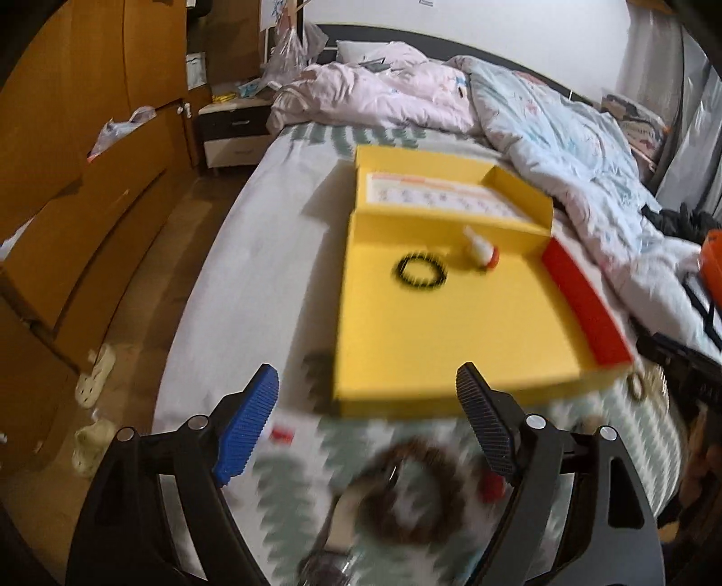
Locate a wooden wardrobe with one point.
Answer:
(67, 157)

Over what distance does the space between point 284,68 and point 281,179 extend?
845 millimetres

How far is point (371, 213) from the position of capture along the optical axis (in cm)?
35.6

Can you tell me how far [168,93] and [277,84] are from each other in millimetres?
529

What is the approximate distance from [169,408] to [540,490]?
1.014 ft

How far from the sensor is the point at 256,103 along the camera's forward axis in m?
1.04

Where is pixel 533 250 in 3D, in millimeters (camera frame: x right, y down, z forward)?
(275, -70, 386)

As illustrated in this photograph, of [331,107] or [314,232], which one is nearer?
[314,232]

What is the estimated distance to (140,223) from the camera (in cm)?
73.3

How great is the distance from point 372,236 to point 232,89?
1.59 meters

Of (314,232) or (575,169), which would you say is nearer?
(314,232)

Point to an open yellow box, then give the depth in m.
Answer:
[432, 342], 0.278 m

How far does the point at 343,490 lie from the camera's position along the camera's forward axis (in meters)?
0.18

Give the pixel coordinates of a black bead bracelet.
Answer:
[420, 270]

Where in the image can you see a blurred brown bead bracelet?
(409, 491)

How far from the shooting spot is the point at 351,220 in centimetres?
33.7

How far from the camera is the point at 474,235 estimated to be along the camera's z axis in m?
0.34

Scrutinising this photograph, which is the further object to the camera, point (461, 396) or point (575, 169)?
point (575, 169)

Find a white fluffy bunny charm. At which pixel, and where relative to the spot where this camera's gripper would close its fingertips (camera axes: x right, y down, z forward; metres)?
[479, 247], offset (0.150, -0.095, 0.204)

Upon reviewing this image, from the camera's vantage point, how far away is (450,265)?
0.36 meters

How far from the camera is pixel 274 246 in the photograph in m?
0.36

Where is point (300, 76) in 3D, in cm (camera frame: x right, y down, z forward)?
(-22.4, -78.4, 76.1)
